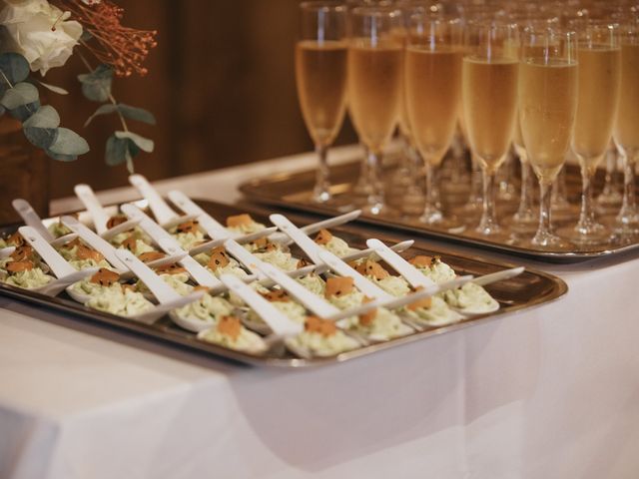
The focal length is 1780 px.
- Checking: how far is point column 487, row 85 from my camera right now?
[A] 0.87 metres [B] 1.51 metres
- B
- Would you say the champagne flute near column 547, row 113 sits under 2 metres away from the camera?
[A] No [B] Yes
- B
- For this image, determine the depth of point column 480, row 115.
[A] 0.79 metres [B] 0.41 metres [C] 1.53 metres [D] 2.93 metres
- C
